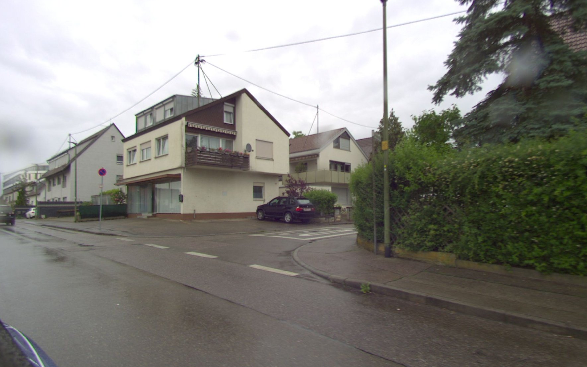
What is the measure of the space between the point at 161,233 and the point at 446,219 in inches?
518

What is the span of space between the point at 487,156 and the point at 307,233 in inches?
458

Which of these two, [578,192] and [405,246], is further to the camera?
[405,246]

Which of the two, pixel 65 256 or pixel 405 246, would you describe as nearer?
pixel 405 246

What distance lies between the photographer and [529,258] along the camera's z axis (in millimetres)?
5630

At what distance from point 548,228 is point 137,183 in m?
25.5

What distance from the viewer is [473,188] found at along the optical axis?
634cm

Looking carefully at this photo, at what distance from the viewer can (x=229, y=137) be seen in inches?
972

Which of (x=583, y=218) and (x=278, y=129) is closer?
(x=583, y=218)

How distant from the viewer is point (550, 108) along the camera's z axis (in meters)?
6.74

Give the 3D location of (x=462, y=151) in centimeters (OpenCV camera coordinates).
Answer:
(425, -78, 828)

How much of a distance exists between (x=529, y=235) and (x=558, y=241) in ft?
1.33

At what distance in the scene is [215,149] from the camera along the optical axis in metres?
24.3

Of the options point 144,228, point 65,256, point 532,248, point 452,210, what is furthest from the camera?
point 144,228

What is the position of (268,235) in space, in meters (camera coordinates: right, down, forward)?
(-1.21, 2.48, 16.26)

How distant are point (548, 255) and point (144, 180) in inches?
1045

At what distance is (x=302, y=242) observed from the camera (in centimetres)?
1266

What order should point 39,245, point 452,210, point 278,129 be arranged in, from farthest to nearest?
point 278,129 > point 39,245 > point 452,210

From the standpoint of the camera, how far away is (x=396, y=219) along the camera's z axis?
25.9 feet

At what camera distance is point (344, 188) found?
116 ft

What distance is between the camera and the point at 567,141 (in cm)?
585

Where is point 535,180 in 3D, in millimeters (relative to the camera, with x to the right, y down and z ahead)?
(4102, -50, 5573)

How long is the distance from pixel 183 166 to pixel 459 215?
61.0 feet
